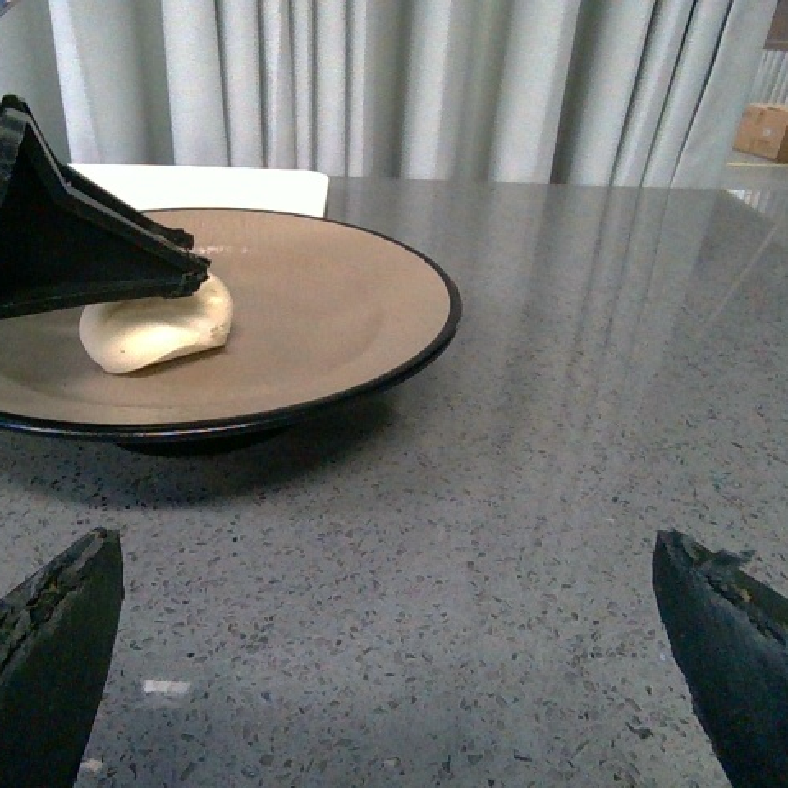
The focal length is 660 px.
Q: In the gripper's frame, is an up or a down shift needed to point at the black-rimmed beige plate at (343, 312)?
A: down
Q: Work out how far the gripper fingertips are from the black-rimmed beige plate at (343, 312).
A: 0.21 meters
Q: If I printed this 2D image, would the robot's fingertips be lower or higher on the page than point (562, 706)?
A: higher
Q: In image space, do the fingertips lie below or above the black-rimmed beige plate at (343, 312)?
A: below
